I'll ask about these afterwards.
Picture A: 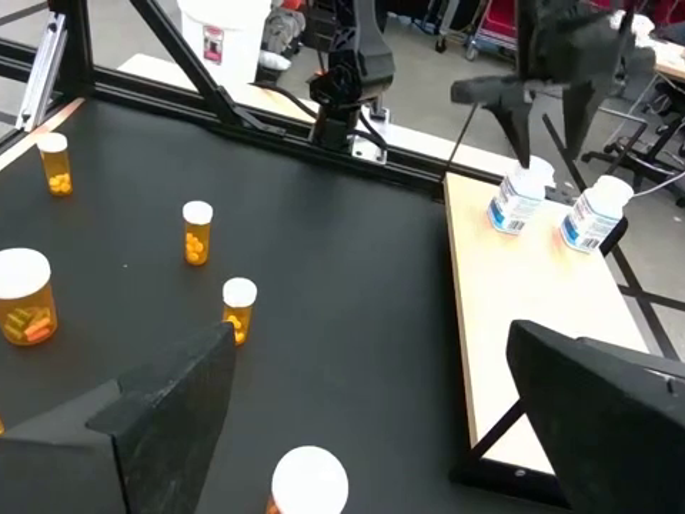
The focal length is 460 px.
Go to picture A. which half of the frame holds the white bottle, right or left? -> Right.
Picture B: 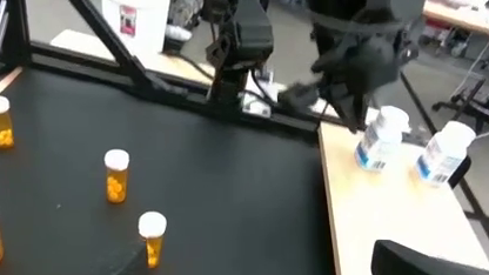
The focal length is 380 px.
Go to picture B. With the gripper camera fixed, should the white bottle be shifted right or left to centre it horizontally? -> Left.
